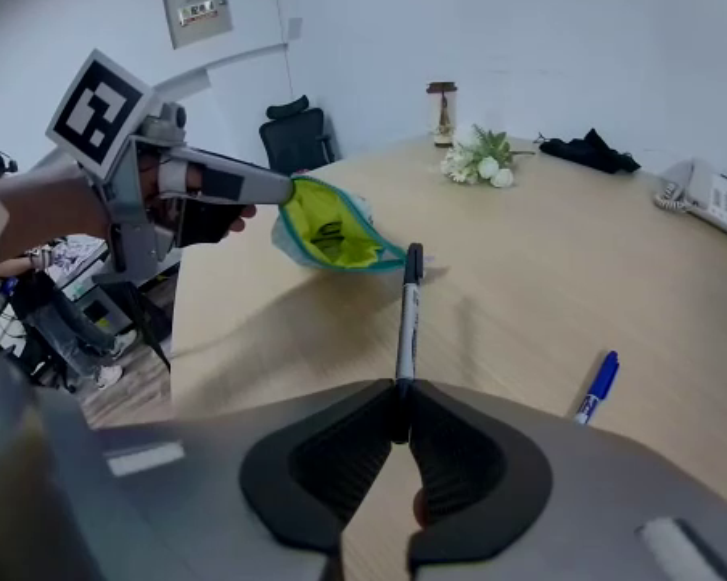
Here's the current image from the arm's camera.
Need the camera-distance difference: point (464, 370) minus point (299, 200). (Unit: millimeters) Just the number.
-31
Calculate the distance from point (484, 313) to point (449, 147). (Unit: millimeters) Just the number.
638
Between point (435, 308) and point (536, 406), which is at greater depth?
point (435, 308)
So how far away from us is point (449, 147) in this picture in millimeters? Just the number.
633
